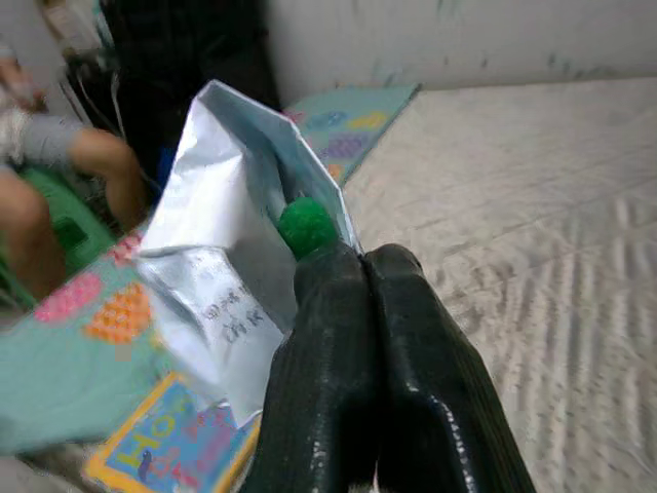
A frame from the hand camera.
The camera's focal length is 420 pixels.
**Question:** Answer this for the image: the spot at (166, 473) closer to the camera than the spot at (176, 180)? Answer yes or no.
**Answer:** No.

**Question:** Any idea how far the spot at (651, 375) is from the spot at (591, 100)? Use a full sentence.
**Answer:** The distance from the spot at (651, 375) to the spot at (591, 100) is 817 mm.

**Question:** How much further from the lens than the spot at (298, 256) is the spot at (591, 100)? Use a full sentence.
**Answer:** The camera's distance to the spot at (591, 100) is greater than its distance to the spot at (298, 256) by 915 mm.

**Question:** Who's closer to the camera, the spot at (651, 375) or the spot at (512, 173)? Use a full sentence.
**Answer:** Comparing the spot at (651, 375) with the spot at (512, 173), the nearer to the camera is the spot at (651, 375).

